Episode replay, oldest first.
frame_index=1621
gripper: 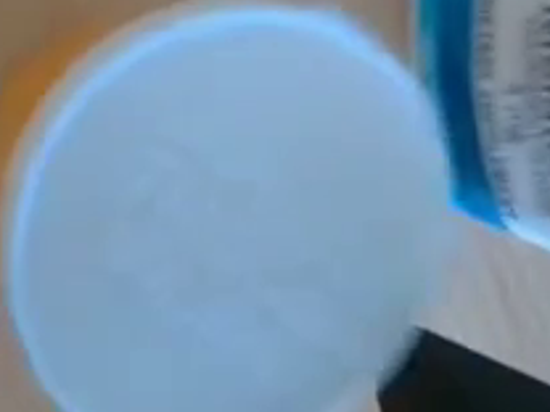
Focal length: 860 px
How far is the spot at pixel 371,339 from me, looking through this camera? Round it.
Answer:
~9 centimeters.
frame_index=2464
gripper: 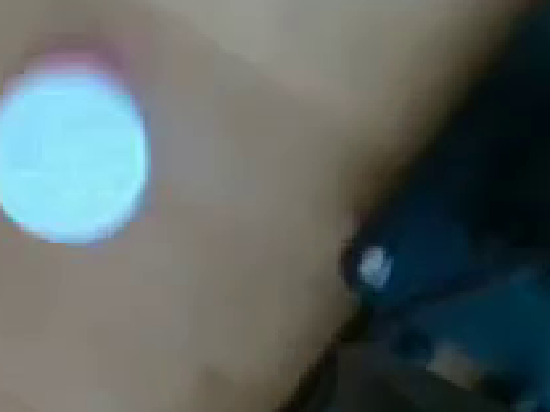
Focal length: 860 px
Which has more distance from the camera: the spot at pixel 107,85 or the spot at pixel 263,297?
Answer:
The spot at pixel 263,297.
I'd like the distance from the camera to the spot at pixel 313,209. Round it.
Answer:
~27 centimeters.
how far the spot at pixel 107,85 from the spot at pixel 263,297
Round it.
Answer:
~11 centimeters.
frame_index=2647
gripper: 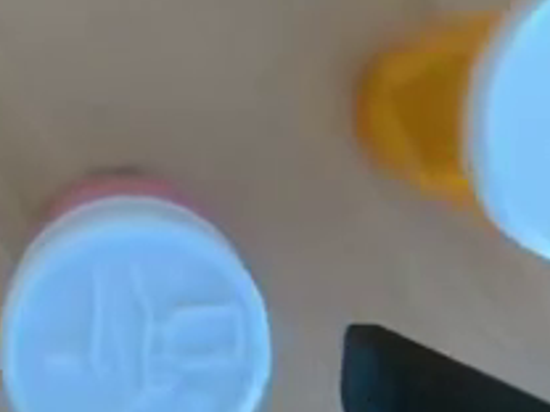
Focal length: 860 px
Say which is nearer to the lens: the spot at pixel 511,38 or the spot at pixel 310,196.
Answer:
The spot at pixel 511,38.
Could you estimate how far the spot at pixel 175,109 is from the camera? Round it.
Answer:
~19 centimeters.
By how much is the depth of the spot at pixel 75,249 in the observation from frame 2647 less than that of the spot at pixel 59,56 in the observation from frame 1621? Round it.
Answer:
4 centimeters.
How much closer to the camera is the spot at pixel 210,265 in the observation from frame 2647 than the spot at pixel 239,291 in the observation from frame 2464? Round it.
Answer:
17 centimeters.
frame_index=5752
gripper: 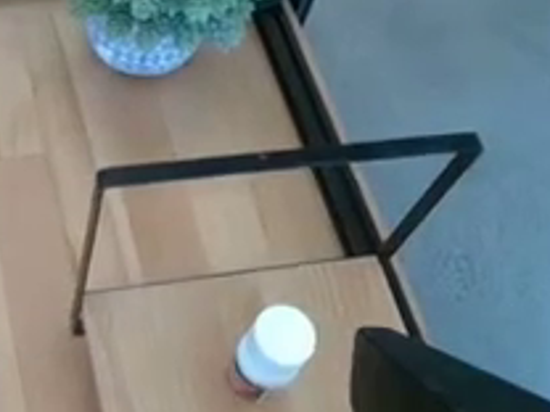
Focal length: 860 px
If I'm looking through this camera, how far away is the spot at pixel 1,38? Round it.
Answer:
~65 centimeters.
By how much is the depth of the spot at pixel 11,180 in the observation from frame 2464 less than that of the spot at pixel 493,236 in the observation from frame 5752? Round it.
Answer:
147 centimeters.
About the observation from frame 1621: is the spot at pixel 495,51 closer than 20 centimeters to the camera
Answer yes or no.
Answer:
Yes.
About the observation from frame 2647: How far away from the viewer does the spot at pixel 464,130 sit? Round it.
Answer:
~13 centimeters.
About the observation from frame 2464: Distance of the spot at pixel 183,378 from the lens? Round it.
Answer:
~28 centimeters.
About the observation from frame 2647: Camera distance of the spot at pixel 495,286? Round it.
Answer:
~21 centimeters.
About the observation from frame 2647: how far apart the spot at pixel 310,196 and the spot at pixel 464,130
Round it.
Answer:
~7 centimeters.
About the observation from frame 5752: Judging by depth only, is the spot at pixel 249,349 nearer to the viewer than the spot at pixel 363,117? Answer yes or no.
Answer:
Yes.
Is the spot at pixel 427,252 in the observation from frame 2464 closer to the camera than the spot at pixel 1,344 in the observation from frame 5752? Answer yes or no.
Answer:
Yes.
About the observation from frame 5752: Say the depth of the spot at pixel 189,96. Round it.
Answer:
~67 centimeters.
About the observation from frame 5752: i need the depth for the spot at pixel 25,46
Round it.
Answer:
~65 centimeters.
